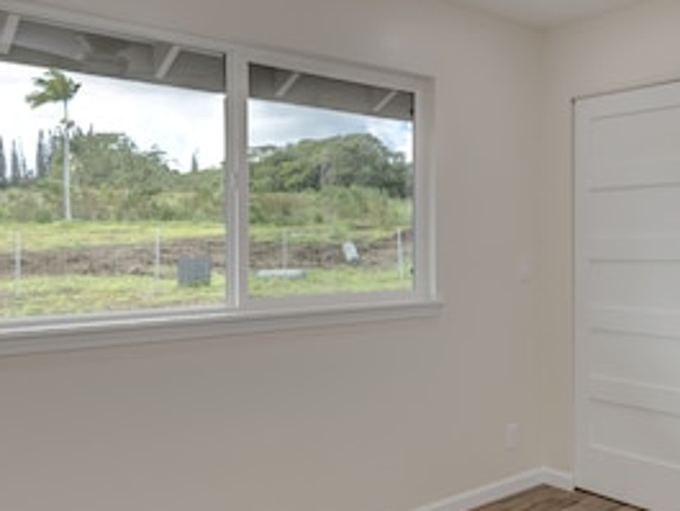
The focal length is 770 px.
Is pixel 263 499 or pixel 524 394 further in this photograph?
pixel 524 394

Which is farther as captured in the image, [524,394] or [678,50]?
[524,394]

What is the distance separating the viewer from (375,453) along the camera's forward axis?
3.59m

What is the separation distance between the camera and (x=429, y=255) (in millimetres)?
3856

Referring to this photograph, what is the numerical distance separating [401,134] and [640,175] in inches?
47.6

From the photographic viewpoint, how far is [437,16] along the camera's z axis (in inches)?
150

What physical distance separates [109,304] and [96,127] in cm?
64

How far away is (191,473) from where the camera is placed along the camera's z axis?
123 inches

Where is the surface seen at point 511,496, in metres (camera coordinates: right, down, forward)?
(0.93, 1.32, 4.04)

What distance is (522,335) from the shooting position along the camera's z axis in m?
4.17

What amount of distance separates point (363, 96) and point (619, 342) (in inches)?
70.2

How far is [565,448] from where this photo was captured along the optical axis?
4109 millimetres

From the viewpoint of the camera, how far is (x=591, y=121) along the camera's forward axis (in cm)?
397

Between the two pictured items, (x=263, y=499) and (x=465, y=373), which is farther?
(x=465, y=373)

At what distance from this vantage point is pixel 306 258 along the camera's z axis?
3556 mm

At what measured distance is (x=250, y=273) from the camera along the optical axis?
3.39m

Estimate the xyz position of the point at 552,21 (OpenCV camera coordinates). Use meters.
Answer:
(1.15, -1.25, 4.08)

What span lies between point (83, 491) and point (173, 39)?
1.68 m

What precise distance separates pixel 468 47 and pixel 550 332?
5.22 feet

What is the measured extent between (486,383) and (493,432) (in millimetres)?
277

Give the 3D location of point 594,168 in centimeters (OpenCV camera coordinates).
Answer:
(134, -47, 394)
